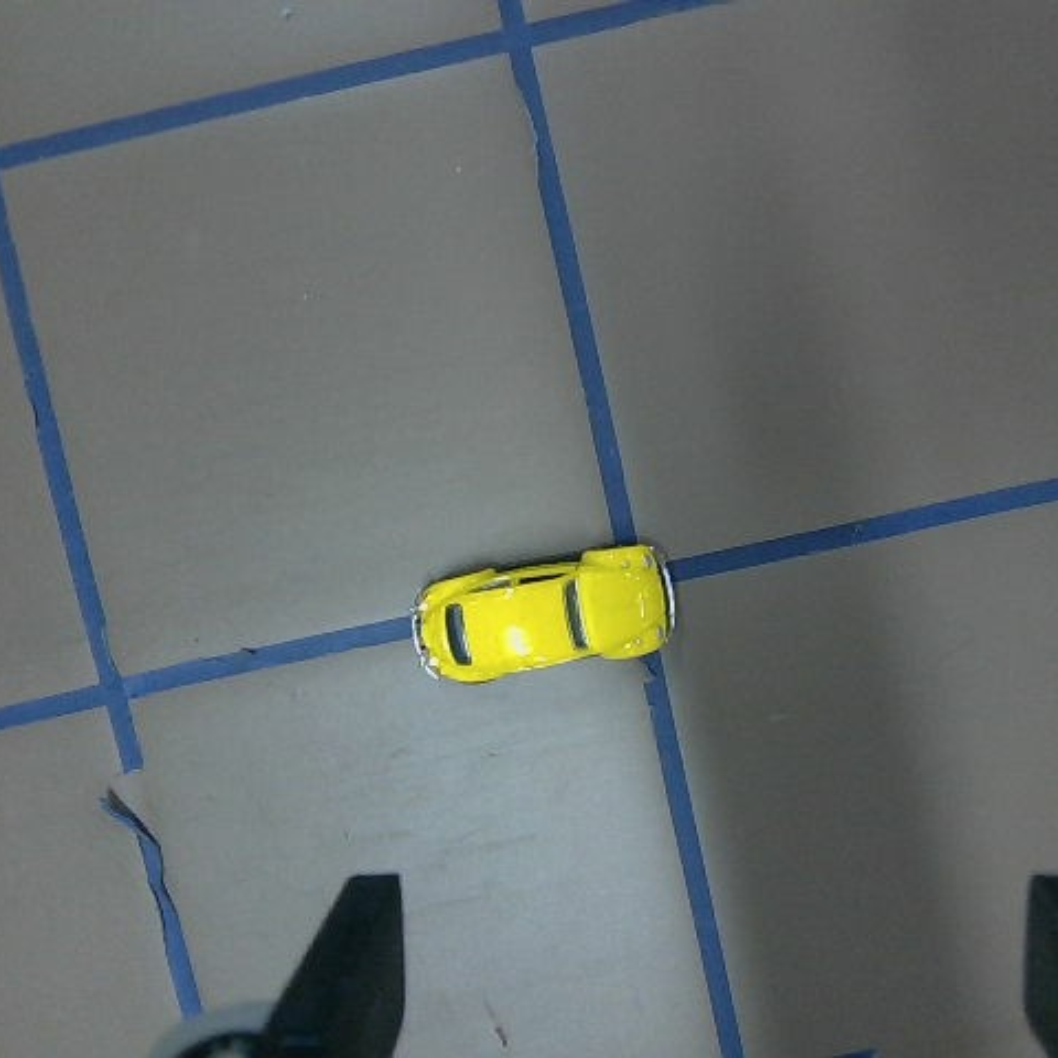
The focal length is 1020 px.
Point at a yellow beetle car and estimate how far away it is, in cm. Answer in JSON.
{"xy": [492, 622], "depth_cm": 41.8}
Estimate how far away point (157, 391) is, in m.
0.445
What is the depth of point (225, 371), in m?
0.444
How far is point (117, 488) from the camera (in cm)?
44.9
